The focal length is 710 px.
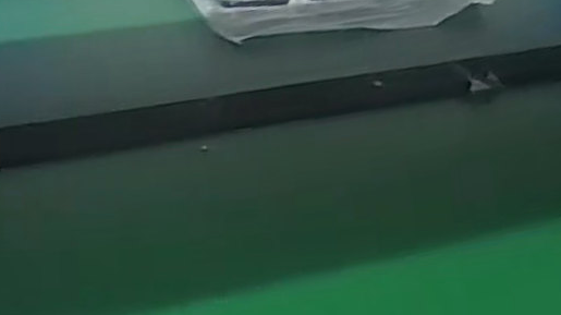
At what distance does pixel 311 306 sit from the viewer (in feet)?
1.631

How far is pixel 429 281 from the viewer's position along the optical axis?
1.768 ft

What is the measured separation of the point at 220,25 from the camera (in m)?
0.710

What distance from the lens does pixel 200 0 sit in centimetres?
74.4

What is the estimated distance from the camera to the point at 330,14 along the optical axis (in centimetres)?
74.7

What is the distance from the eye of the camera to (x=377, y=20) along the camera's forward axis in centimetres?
74.4

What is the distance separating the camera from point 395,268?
555mm

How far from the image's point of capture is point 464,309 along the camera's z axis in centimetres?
50.5

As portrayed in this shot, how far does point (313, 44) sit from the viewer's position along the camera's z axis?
82.3cm

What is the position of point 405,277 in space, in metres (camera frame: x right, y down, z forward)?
(0.090, 0.088, 0.542)

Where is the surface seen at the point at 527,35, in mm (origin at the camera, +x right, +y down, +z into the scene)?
(505, -253, 1577)
